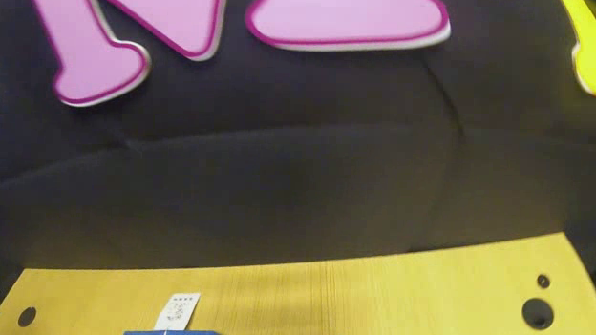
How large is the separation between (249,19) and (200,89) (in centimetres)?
8.6

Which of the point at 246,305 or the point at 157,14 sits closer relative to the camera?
the point at 157,14

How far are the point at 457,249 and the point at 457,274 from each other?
5.5cm

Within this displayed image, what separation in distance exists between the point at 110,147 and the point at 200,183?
4.45 inches

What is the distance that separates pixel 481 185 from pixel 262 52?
31.1 centimetres

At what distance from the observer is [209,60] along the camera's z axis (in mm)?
243

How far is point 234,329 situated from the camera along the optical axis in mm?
322

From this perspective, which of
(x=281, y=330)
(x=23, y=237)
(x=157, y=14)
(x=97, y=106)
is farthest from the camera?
(x=23, y=237)

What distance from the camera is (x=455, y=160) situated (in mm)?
324

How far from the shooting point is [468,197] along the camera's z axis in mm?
360

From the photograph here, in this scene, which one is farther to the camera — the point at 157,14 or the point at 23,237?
the point at 23,237

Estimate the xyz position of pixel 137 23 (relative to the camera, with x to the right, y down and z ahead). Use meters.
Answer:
(-0.123, -0.152, 0.211)

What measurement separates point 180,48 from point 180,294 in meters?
0.37

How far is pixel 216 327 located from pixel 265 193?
8.09 inches

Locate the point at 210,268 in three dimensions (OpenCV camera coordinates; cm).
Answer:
(-13.3, 17.5, 43.0)

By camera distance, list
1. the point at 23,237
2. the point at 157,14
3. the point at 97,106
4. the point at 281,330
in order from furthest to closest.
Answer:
the point at 23,237
the point at 281,330
the point at 97,106
the point at 157,14

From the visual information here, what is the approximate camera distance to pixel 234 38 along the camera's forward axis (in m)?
0.23

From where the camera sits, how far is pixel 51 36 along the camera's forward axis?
197 mm

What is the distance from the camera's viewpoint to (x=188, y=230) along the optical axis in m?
0.38

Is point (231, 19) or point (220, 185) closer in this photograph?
point (231, 19)

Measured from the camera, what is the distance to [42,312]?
1.125ft

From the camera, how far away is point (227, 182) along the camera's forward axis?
33.1 cm

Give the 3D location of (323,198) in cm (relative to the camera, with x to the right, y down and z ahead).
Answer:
(3.0, 3.9, 35.3)
